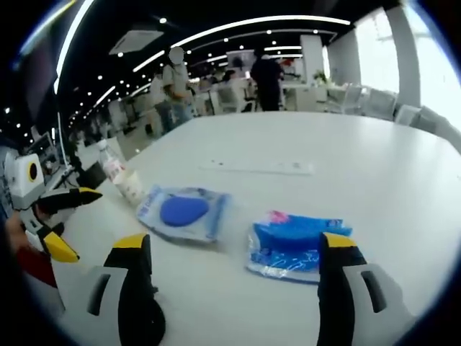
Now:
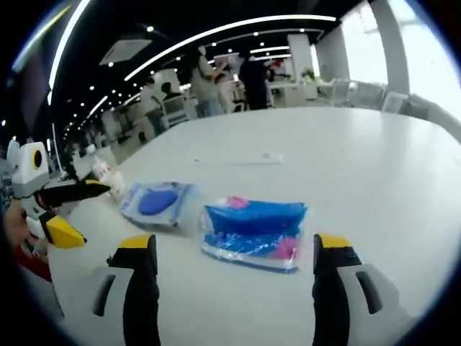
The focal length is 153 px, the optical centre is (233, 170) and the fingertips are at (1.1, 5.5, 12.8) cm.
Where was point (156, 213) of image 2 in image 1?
[185, 225]
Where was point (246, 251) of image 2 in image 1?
[292, 267]
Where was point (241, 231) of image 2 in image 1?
[288, 248]
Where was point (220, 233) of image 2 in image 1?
[265, 250]
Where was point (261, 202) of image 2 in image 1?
[301, 217]
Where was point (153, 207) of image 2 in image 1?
[181, 217]
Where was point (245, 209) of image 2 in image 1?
[287, 224]
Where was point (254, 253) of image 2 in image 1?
[300, 269]
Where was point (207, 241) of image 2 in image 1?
[253, 259]
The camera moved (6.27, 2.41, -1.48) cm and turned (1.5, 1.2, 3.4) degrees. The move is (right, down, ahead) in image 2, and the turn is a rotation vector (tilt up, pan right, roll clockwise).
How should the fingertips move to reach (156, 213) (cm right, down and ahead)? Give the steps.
Same point in image 1: (185, 225)
Lens distortion: too large to triangulate
Estimated depth ≈ 25.4 cm
Right of the camera ≈ -14.5 cm
Down from the camera ≈ 8.2 cm
From the fingertips = (right, down, depth) - fingertips = (-14.5, 8.2, 25.4) - (1.1, 5.5, 12.8) = (-15.6, 2.7, 12.6) cm
Is that point where the fingertips would close? no
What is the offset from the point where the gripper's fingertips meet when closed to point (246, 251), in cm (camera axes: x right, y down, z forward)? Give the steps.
Same point in image 1: (292, 267)
Lens distortion: too large to triangulate
Estimated depth ≈ 16.9 cm
Right of the camera ≈ 1.6 cm
Down from the camera ≈ 10.0 cm
From the fingertips = (right, down, depth) - fingertips = (1.6, 10.0, 16.9) - (1.1, 5.5, 12.8) = (0.5, 4.5, 4.1) cm
Is that point where the fingertips would close? no
